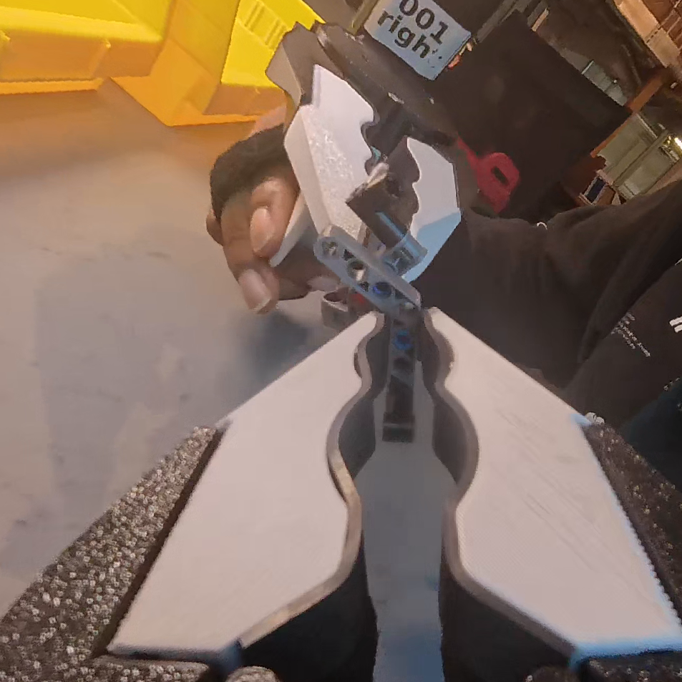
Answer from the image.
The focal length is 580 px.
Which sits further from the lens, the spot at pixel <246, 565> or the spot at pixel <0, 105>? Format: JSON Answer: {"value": "spot at pixel <0, 105>"}
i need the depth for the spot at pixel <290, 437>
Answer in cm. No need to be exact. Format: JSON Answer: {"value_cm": 9}
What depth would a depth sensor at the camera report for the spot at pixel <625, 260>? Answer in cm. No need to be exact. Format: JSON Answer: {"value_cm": 36}
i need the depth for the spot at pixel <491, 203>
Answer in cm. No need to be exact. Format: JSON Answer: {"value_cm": 117}
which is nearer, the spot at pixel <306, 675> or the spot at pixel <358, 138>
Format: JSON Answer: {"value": "spot at pixel <306, 675>"}
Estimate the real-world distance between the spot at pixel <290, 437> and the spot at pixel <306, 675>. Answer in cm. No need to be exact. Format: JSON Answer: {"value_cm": 4}
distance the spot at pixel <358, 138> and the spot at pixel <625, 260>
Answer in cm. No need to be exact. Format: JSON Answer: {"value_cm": 25}
